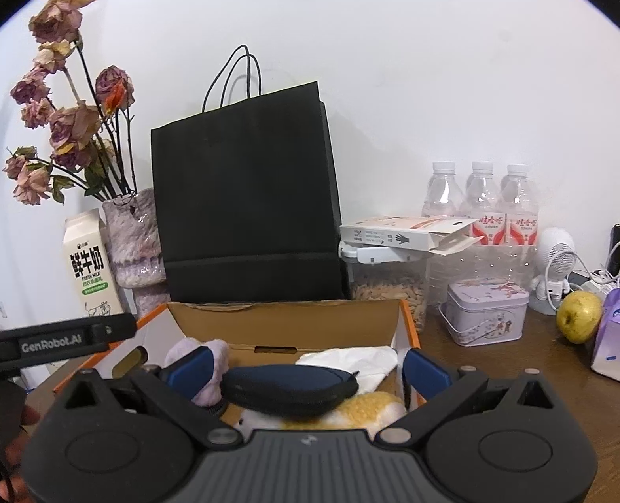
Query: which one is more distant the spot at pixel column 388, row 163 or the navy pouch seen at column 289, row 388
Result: The spot at pixel column 388, row 163 is the farther one.
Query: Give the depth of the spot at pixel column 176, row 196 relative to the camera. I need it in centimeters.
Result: Roughly 37.0 centimeters.
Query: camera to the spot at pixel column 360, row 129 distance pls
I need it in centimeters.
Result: Around 41.3 centimeters.
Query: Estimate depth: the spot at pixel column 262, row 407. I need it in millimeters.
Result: 160 millimeters from the camera.
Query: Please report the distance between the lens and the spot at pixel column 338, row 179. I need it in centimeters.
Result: It's 43.9 centimeters away.
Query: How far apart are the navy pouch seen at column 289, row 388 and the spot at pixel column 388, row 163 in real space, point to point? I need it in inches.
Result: That's roughly 14.3 inches.
